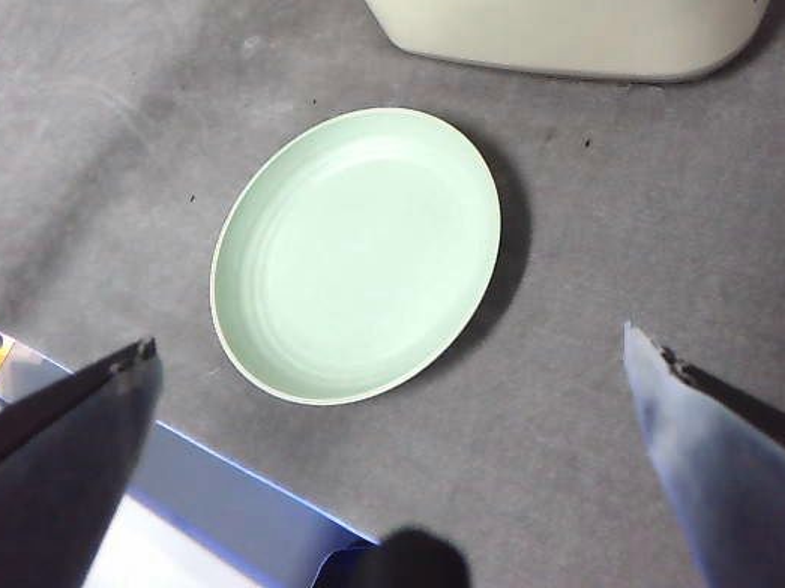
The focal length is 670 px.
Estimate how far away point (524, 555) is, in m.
0.326
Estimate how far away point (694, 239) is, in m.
0.357
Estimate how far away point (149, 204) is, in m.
0.540
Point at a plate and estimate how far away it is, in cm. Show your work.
Position in the image: (356, 255)
Opposite edges: (240, 372), (470, 142)
Span in the image = √((470 − 240)² + (372 − 142)²) = 325 px
Real span ≈ 19.5 cm
Depth = focal length × real span / span in the image = 670 × 19.5 / 325 = 40.2 cm
